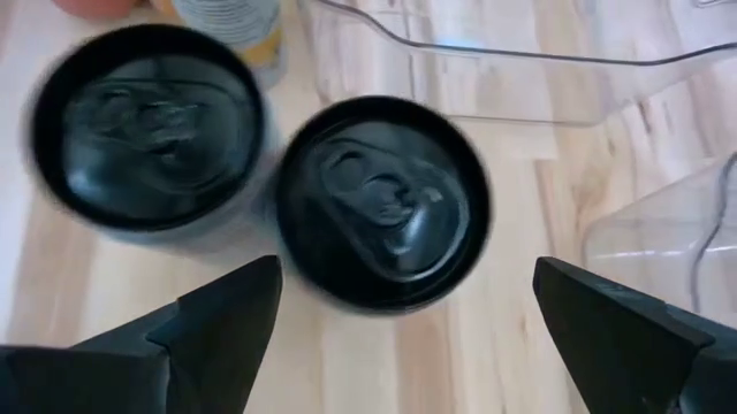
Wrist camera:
<question>in gripper-cam coordinates, is the round aluminium lid seen at x=146, y=115 an up move or a down move?</question>
<answer>up</answer>
<question>in gripper-cam coordinates, is the can seen at x=242, y=22 an up move or a down move?</question>
<answer>up</answer>
<question>The can seen at x=242, y=22: still ahead of the fingertips after they advance 0.09m in the direction they face? Answer yes or no.</question>
<answer>yes</answer>
